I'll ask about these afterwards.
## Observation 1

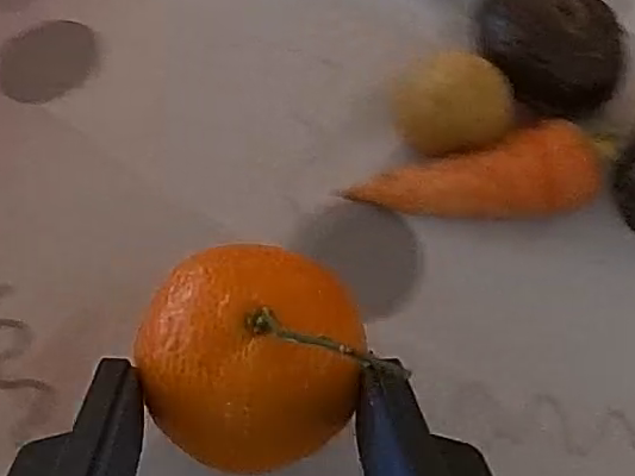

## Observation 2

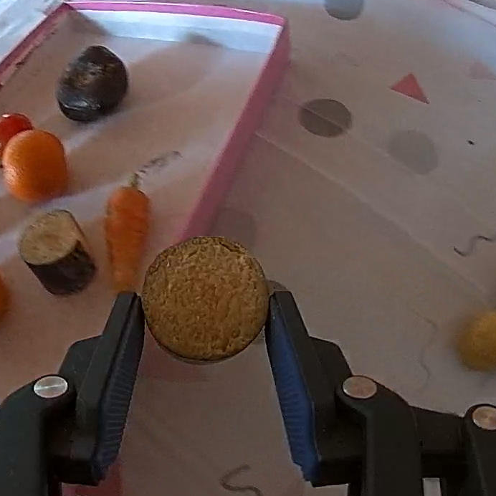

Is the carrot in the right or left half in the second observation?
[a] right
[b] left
b
